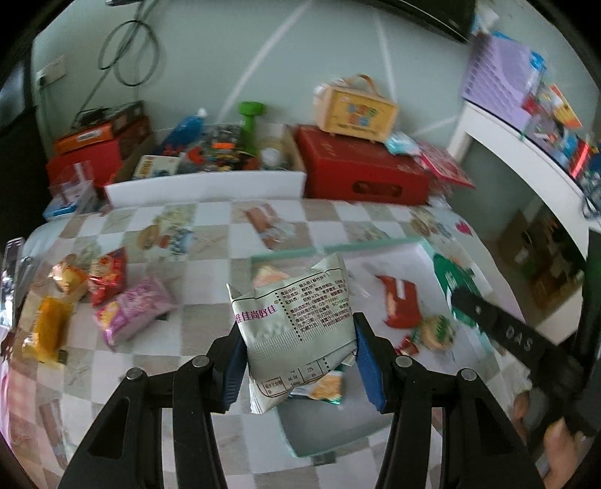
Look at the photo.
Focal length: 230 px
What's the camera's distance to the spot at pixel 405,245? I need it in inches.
13.8
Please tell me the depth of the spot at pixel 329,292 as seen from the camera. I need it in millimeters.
109
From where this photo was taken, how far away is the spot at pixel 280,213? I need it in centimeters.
37.8
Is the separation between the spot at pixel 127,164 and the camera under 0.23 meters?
nope
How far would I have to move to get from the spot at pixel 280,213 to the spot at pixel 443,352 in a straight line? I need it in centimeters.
32.8
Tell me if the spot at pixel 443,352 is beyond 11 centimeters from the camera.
yep
